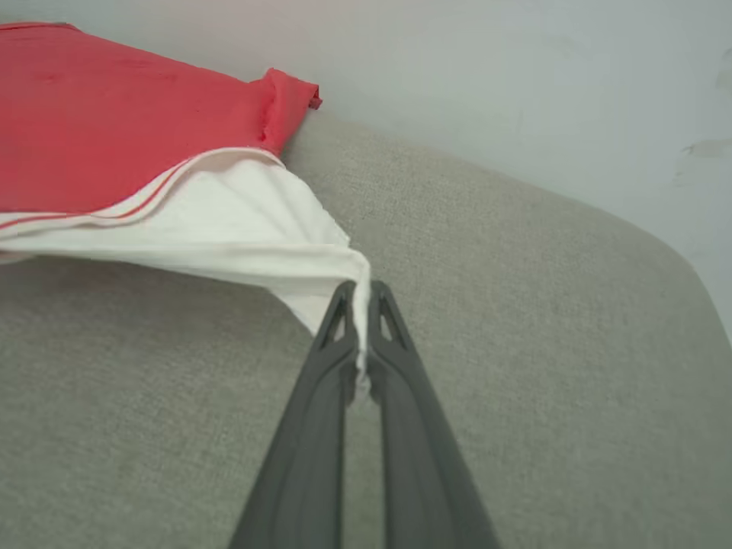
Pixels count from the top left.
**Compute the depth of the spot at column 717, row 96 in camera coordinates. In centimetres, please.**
Roughly 38.7 centimetres from the viewpoint.

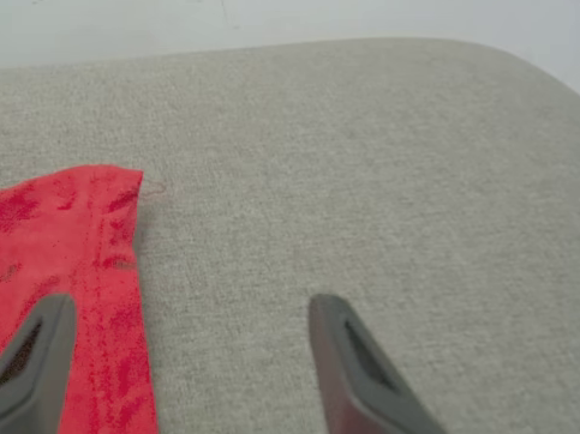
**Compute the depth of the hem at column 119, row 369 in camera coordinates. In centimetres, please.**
Roughly 16.1 centimetres from the viewpoint.

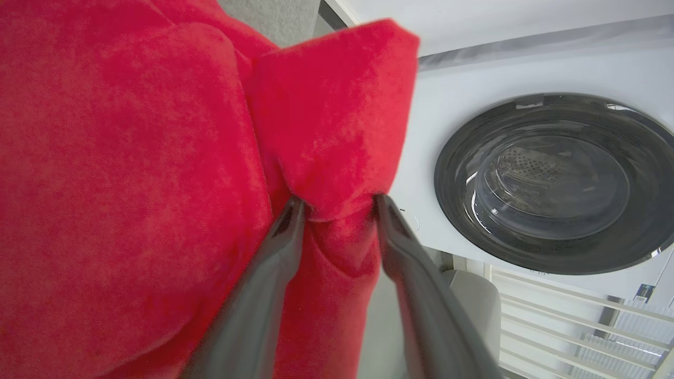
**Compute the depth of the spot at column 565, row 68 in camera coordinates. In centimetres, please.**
Roughly 39.7 centimetres from the viewpoint.

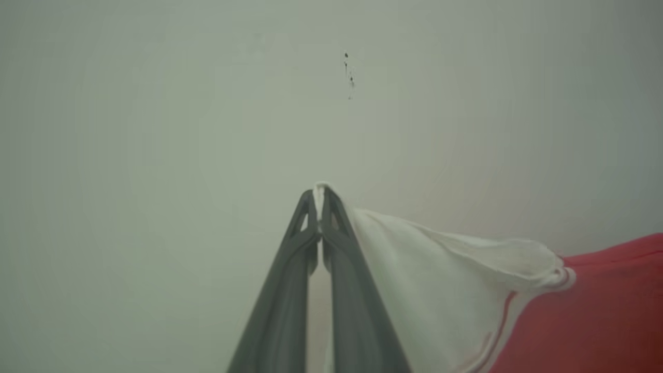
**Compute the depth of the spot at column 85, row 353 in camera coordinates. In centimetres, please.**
Roughly 23.4 centimetres from the viewpoint.

